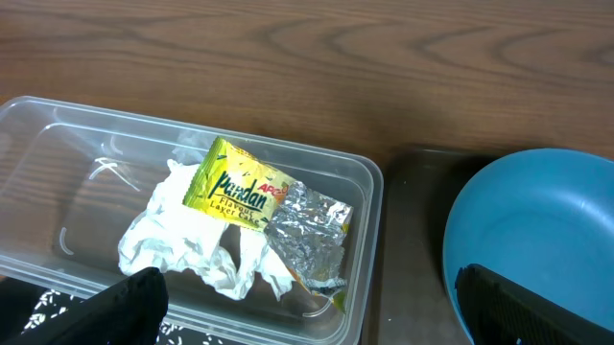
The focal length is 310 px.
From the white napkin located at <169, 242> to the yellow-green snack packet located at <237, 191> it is 3.0 inches.
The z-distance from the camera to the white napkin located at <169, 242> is 10.1 inches.
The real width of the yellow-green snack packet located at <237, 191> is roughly 2.5 inches.
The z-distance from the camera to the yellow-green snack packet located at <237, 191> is 9.5 inches.
